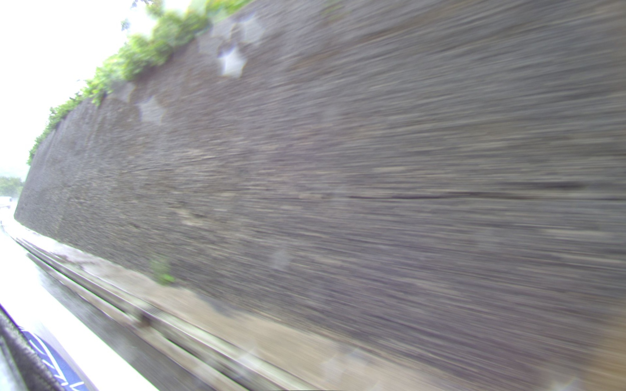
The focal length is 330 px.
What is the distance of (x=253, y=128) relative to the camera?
15.2ft

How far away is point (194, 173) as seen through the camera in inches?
214

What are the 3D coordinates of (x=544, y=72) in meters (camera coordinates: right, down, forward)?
(1.71, -0.86, 2.36)

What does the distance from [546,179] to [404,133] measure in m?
1.18

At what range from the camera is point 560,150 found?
2.19 metres

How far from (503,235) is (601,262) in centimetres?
53

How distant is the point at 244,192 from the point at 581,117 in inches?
141

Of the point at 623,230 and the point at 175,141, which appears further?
the point at 175,141

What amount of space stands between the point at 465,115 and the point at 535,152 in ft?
1.93

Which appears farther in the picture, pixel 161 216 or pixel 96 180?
pixel 96 180

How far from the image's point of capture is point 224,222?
15.1 feet

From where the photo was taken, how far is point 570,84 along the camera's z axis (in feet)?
7.39

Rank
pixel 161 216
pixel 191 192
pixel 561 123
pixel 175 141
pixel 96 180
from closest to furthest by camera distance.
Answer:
pixel 561 123 < pixel 191 192 < pixel 161 216 < pixel 175 141 < pixel 96 180

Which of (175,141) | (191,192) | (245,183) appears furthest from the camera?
(175,141)

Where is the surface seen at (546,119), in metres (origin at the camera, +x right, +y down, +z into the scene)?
(1.69, -0.52, 2.30)

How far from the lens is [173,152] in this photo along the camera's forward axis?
20.5ft

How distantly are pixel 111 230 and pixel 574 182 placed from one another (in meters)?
8.15

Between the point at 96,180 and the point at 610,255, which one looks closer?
the point at 610,255

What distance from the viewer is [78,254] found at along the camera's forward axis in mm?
8241

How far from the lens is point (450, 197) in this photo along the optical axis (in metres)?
2.66

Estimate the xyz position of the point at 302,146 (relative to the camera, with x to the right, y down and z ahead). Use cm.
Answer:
(-7, -56, 388)

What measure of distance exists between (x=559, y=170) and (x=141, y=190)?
703 centimetres

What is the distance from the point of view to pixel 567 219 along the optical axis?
208 cm
